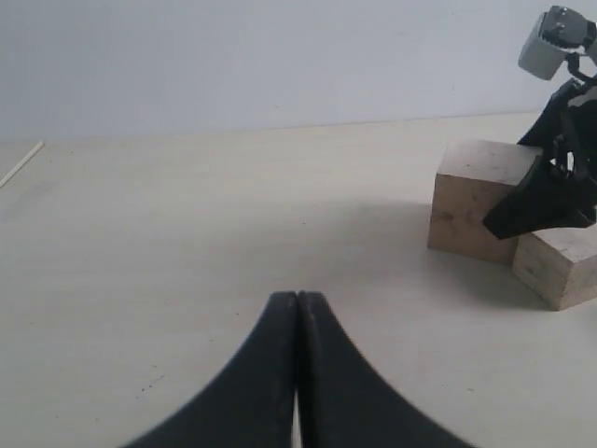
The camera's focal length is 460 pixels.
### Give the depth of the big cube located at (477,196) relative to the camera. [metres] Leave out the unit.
0.367

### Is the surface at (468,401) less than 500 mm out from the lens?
Yes

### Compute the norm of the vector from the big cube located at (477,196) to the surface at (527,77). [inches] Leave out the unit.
14.9

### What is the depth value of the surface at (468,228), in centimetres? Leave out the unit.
38.8

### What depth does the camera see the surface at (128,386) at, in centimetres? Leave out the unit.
32.2

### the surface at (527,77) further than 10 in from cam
Yes

